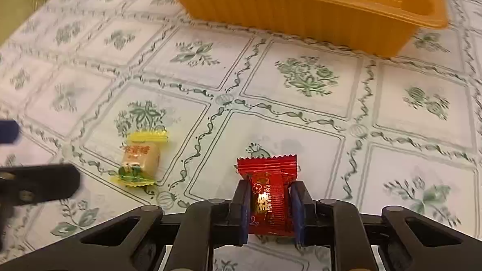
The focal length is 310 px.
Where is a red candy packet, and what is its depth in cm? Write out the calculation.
Position in the image: (270, 176)
Opposite edges: (266, 157), (270, 234)
Apparent span = sqrt((270 - 266)**2 + (234 - 157)**2) = 77 px
Real span ~ 3.8 cm
Depth = focal length * real span / apparent span = 310 * 3.8 / 77 = 15.3 cm
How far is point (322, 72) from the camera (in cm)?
24.0
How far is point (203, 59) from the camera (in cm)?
25.8
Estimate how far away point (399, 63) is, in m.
0.24
